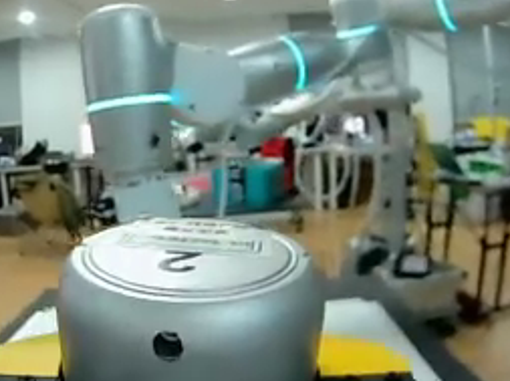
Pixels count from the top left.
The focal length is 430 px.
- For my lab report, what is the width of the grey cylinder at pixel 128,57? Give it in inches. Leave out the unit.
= 3.7
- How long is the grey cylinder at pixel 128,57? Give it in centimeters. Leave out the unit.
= 19.5
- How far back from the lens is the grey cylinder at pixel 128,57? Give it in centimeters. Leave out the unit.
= 45.6
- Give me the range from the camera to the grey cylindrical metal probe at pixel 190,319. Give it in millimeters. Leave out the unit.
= 62
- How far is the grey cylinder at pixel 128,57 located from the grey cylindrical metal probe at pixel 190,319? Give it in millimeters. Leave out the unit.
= 421
